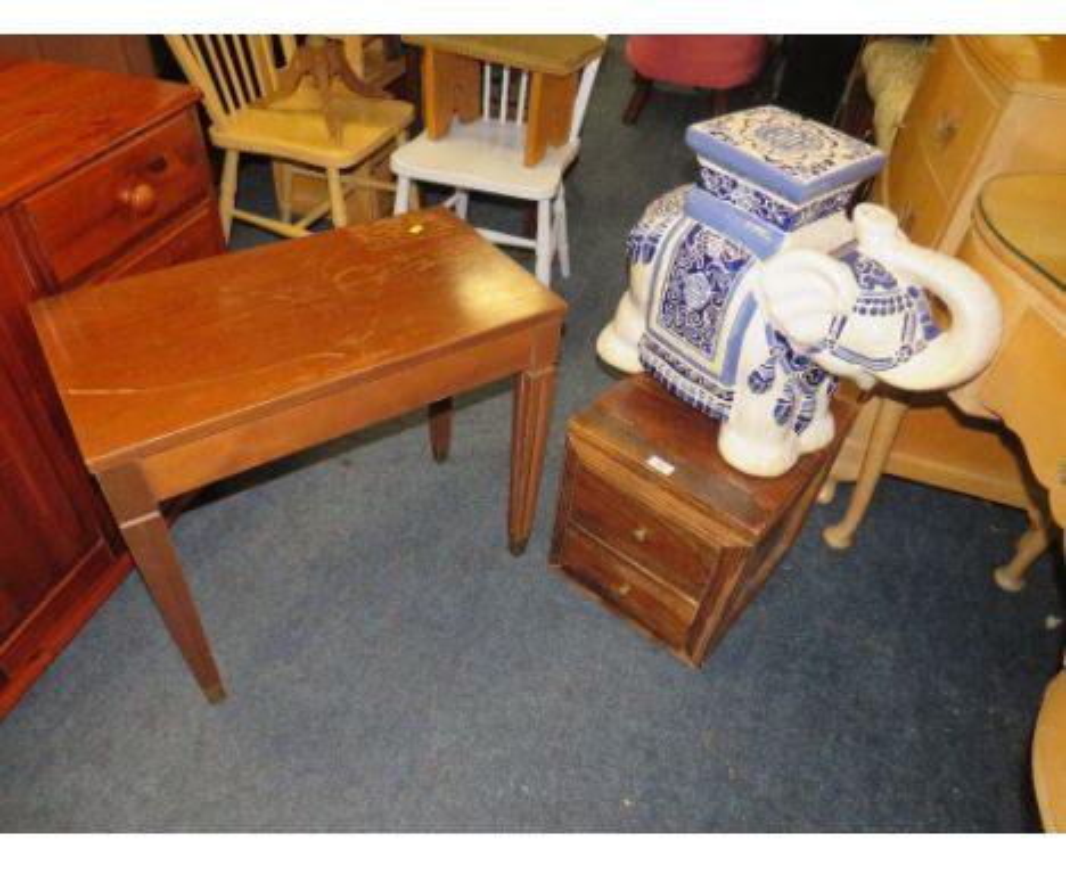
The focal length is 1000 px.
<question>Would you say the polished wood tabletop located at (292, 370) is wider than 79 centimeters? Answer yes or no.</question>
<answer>no</answer>
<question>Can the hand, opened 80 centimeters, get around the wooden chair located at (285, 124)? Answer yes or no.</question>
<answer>yes</answer>
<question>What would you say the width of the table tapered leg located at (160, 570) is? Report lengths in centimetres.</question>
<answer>4.6 centimeters</answer>
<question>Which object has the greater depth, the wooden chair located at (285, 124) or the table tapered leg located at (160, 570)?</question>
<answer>the wooden chair</answer>
